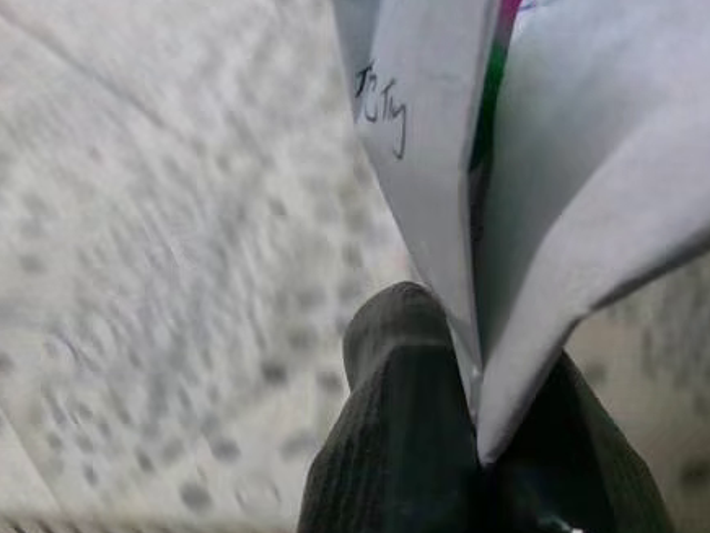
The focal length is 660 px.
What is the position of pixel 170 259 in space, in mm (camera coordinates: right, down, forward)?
(-56, -2, 209)

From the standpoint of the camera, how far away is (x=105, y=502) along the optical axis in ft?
0.501

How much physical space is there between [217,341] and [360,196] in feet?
0.244

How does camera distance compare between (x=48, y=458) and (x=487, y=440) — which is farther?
(x=48, y=458)

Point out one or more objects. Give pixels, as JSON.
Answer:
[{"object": "folded white paper", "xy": [601, 147]}]

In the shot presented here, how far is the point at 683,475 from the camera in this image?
14.3 cm

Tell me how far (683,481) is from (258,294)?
121 mm

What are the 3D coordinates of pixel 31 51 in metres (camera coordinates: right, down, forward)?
(-0.160, -0.106, 0.347)

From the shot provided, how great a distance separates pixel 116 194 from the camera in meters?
0.241

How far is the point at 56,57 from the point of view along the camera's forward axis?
13.27 inches

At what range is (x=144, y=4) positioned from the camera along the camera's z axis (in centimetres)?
38.5

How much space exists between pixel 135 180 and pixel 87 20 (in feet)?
0.567

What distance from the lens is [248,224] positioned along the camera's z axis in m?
0.221

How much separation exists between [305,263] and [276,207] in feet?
0.104

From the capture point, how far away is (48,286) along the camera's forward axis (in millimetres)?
208

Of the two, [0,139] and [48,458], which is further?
[0,139]

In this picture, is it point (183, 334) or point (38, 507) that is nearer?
point (38, 507)

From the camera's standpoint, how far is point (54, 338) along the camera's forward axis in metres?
0.191
